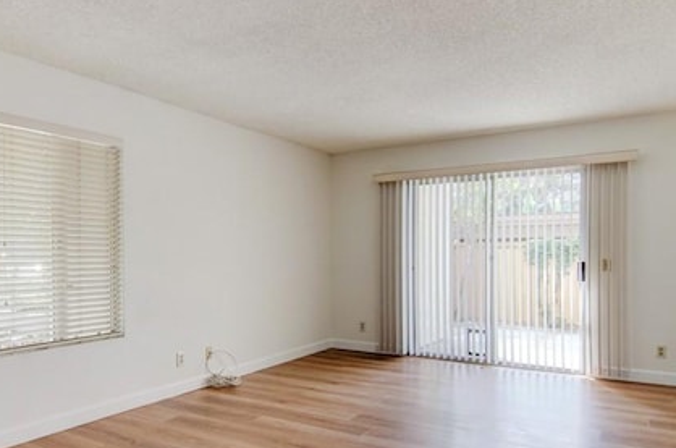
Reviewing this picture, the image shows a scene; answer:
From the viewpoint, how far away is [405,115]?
16.2 ft

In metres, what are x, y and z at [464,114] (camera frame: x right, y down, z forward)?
(1.16, -1.00, 4.91)

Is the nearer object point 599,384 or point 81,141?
point 81,141

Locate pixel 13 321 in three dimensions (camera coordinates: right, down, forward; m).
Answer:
(-2.12, 0.64, 3.25)

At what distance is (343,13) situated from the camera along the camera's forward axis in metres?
2.88

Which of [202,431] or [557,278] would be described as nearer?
[202,431]

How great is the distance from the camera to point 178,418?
3.74m

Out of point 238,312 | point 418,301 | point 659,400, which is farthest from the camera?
point 418,301

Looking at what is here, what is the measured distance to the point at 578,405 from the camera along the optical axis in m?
4.11

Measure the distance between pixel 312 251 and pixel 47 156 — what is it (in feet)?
11.4

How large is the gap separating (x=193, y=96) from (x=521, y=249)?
3577 mm

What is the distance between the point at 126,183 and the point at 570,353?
14.7 feet

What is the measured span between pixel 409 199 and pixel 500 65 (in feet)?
8.89

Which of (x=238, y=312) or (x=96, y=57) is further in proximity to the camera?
(x=238, y=312)

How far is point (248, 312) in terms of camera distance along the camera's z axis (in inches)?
209

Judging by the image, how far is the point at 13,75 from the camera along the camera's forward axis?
11.0 ft

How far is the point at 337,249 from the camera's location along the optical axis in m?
6.78

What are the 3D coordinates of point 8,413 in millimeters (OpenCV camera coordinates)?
(-2114, 1214, 3146)

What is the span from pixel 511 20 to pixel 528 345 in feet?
11.7

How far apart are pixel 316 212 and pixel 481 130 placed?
2.18m

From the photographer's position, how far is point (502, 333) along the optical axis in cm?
559

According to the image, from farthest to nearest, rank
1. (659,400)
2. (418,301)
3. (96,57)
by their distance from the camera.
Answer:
(418,301) > (659,400) > (96,57)

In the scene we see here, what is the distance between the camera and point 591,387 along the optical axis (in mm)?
4677
